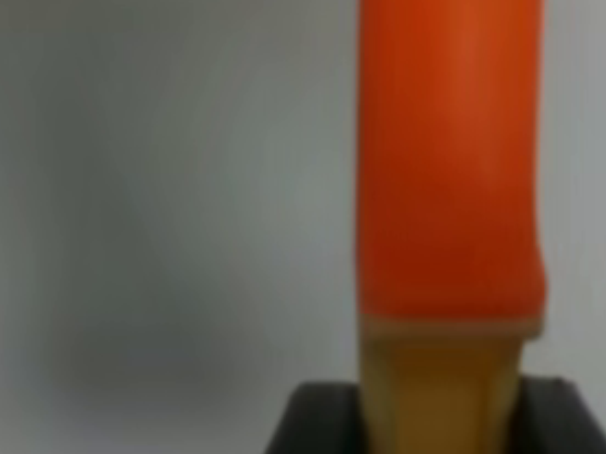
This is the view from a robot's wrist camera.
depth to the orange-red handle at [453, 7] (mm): 92
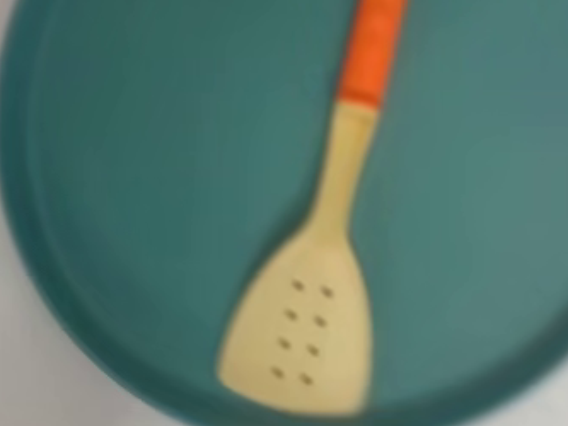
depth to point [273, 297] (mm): 343
